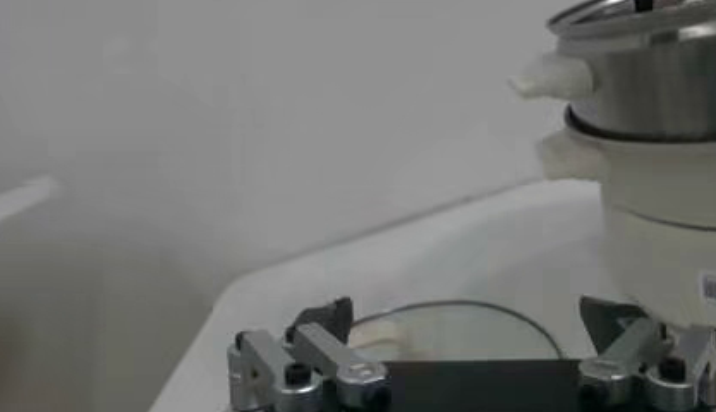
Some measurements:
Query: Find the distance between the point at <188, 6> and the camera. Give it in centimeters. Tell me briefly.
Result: The depth of the point at <188, 6> is 69 centimeters.
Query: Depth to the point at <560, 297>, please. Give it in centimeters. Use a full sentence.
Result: The distance between the lens and the point at <560, 297> is 46 centimeters.
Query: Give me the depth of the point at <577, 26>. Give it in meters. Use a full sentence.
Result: The point at <577, 26> has a depth from the camera of 0.32 meters.
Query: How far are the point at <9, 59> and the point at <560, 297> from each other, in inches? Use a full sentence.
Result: A straight line from the point at <9, 59> to the point at <560, 297> would be 27 inches long.
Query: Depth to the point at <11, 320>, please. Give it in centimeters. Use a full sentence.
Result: Relative to the camera, the point at <11, 320> sits at a depth of 84 centimeters.
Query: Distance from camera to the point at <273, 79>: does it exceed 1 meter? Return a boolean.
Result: False
